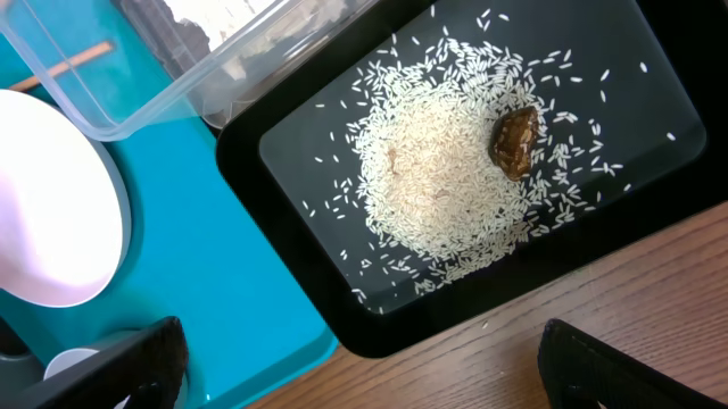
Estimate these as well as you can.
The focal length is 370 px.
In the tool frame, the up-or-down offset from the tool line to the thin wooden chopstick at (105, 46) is 6.6 centimeters up.
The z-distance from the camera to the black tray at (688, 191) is 21.1 centimeters.
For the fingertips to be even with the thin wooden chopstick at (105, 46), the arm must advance 17.1 centimeters.
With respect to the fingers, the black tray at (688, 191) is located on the right.
